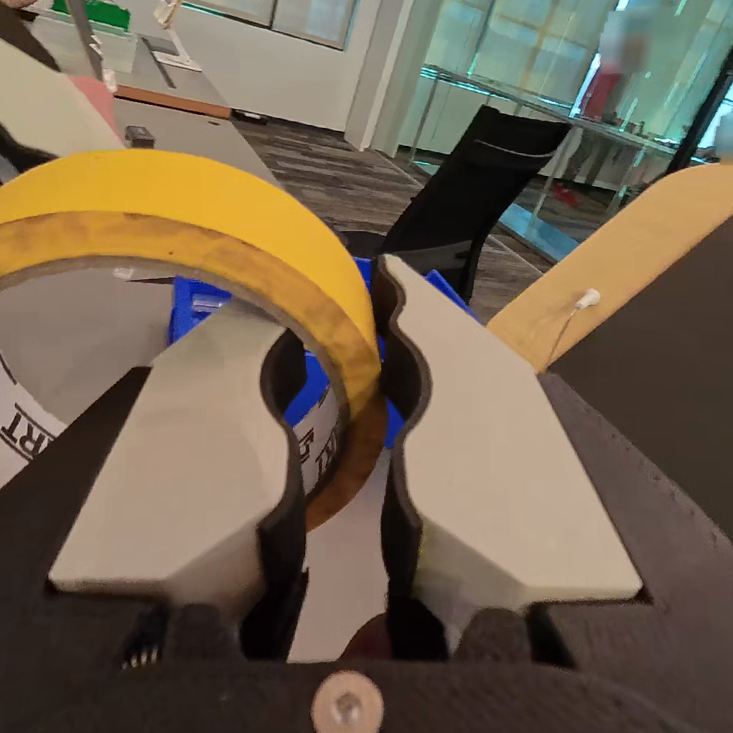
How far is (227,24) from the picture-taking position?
14.434 ft

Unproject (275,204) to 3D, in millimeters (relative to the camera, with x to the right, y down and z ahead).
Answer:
(-17, -31, 104)

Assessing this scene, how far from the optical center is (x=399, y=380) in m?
0.10

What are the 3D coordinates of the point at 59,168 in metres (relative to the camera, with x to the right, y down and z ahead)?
(-0.055, -0.036, 0.098)

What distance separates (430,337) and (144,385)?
0.159 feet

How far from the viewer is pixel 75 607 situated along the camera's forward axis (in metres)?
0.06

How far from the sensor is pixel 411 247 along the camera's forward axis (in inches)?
55.29

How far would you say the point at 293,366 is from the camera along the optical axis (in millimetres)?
105

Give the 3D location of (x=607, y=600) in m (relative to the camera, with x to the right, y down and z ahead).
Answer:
(0.026, 0.025, 0.067)

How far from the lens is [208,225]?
8.8 centimetres

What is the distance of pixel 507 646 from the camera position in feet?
0.20

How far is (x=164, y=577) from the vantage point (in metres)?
0.07

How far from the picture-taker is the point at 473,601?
71 millimetres
